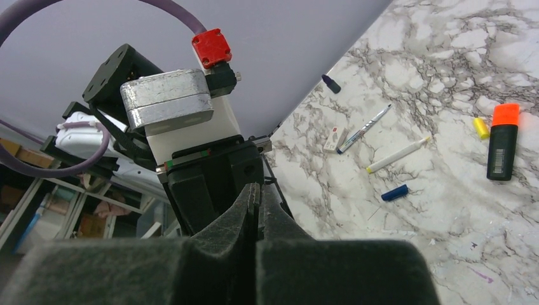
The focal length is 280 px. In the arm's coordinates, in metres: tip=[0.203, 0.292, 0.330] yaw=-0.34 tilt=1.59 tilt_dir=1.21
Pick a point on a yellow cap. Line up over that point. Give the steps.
Yellow cap: at (482, 129)
Spot straight below the gripper: (457, 298)
Offset right in the picture ≈ 0.117 m
Offset up in the picture ≈ 0.190 m
Picture right, in the arm's axes = (cos(yaw), sin(yaw)) = (cos(-0.34), sin(-0.34)) = (0.943, -0.333)
Picture up, in the arm's axes = (-sin(yaw), cos(yaw)) = (0.333, 0.943)
Move = offset right * picture right + offset up * picture up = 0.117 * (0.943, -0.333) + 0.190 * (0.333, 0.943) = (0.174, 0.140) m
New position = tip + move = (0.203, 0.292) + (0.174, 0.140) = (0.377, 0.432) m
Distance to move = sqrt(0.174^2 + 0.140^2) = 0.223 m
Lined up already (within 0.02 m)? 0.223 >= 0.02, so no
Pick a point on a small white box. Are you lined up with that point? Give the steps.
Small white box: at (337, 133)
Spot straight below the gripper: (457, 298)
Offset right in the picture ≈ -0.089 m
Offset up in the picture ≈ 0.324 m
Picture right, in the arm's axes = (cos(yaw), sin(yaw)) = (cos(-0.34), sin(-0.34)) = (0.943, -0.333)
Picture up, in the arm's axes = (-sin(yaw), cos(yaw)) = (0.333, 0.943)
Move = offset right * picture right + offset up * picture up = -0.089 * (0.943, -0.333) + 0.324 * (0.333, 0.943) = (0.024, 0.335) m
New position = tip + move = (0.203, 0.292) + (0.024, 0.335) = (0.227, 0.627) m
Distance to move = sqrt(0.024^2 + 0.335^2) = 0.336 m
Lined up (within 0.02 m)? 0.336 >= 0.02, so no
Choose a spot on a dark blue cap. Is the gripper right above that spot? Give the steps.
Dark blue cap: at (399, 192)
Spot straight below the gripper: (457, 298)
Offset right in the picture ≈ -0.017 m
Offset up in the picture ≈ 0.153 m
Picture right, in the arm's axes = (cos(yaw), sin(yaw)) = (cos(-0.34), sin(-0.34)) = (0.943, -0.333)
Picture up, in the arm's axes = (-sin(yaw), cos(yaw)) = (0.333, 0.943)
Move = offset right * picture right + offset up * picture up = -0.017 * (0.943, -0.333) + 0.153 * (0.333, 0.943) = (0.035, 0.150) m
New position = tip + move = (0.203, 0.292) + (0.035, 0.150) = (0.238, 0.442) m
Distance to move = sqrt(0.035^2 + 0.150^2) = 0.154 m
Lined up (within 0.02 m)? 0.154 >= 0.02, so no
